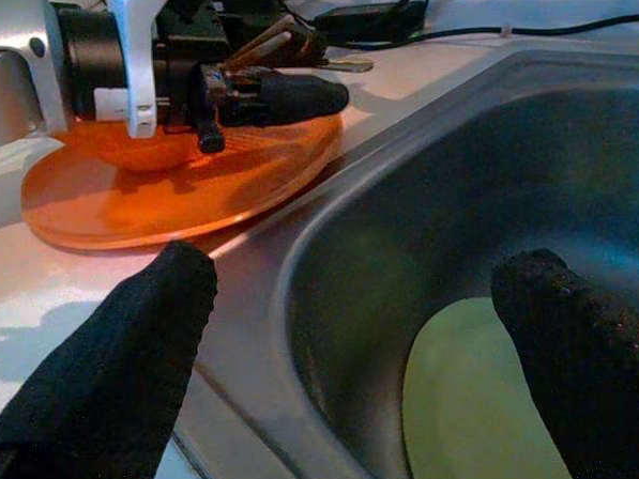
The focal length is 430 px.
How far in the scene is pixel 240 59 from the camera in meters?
0.22

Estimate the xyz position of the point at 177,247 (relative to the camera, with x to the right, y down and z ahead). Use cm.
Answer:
(-3.2, 0.2, 9.7)

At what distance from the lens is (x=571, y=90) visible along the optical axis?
337mm

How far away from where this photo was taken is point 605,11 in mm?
389

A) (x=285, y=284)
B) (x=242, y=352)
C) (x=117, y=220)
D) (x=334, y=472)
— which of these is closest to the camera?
(x=334, y=472)

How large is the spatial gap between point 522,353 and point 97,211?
0.26m

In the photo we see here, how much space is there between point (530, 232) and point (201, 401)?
339 mm

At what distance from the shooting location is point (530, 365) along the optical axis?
0.287ft

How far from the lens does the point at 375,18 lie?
0.52m

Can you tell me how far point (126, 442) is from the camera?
6.5 cm

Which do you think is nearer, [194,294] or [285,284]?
[194,294]

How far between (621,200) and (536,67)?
0.14 m

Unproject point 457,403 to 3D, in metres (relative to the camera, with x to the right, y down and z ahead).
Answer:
(0.099, 0.118, 0.307)

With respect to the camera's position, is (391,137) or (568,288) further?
(391,137)

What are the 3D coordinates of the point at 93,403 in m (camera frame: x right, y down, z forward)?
(-0.030, 0.022, 0.058)

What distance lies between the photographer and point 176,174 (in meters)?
0.29

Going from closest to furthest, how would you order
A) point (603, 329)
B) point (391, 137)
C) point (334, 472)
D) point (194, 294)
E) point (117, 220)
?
1. point (603, 329)
2. point (194, 294)
3. point (334, 472)
4. point (117, 220)
5. point (391, 137)

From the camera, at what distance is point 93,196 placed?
0.28m

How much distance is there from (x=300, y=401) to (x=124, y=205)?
18.1cm

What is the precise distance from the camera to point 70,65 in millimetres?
190

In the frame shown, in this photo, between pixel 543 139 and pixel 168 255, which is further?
pixel 543 139
